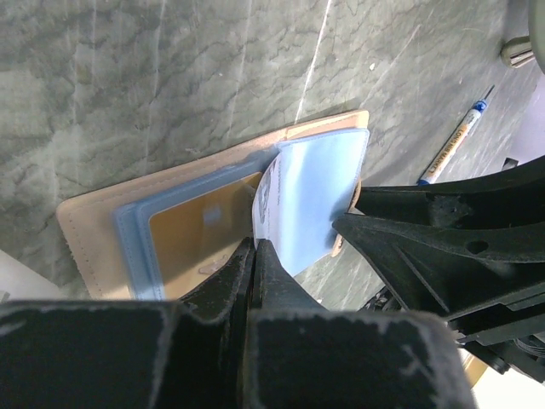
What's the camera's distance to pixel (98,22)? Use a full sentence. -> Pixel (98,22) lies at roughly 93 mm from the camera.
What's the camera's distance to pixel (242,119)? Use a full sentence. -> Pixel (242,119) lies at roughly 142 mm from the camera.
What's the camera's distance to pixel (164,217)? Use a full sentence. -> Pixel (164,217) lies at roughly 129 mm from the camera.
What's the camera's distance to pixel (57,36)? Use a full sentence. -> Pixel (57,36) lies at roughly 89 mm from the camera.
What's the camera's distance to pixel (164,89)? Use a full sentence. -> Pixel (164,89) lies at roughly 114 mm from the camera.
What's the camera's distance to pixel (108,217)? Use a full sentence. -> Pixel (108,217) lies at roughly 119 mm from the camera.
